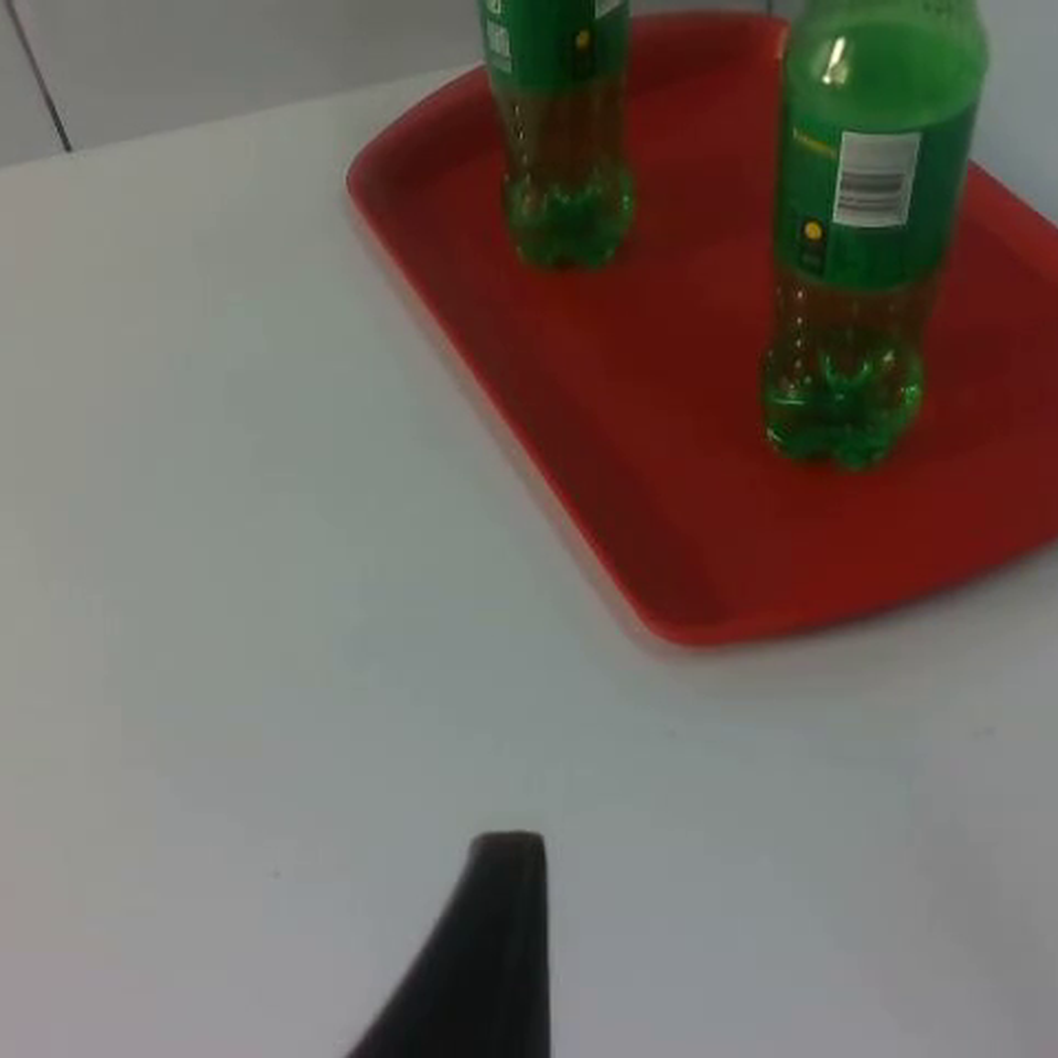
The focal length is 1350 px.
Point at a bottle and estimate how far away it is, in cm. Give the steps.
Position in the image: (884, 76)
Edge pixels: (777, 225), (950, 237)
Span in the image = √((950 − 777)² + (237 − 225)²) = 173 px
Actual span ≈ 5.7 cm
Distance = focal length × actual span / span in the image = 1350 × 5.7 / 173 = 44.5 cm
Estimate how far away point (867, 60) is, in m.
0.40
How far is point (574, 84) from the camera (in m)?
0.55
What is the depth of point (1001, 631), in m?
0.48
